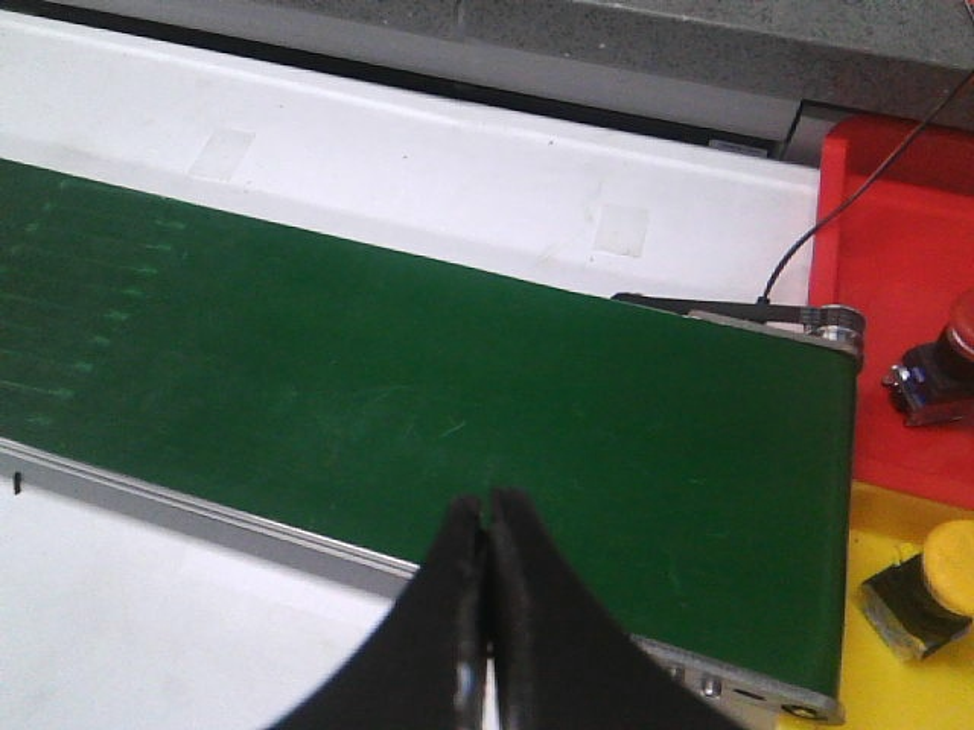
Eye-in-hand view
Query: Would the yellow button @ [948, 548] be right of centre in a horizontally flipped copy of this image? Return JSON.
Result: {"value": "no"}
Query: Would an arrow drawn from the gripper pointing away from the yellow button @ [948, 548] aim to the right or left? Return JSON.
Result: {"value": "left"}
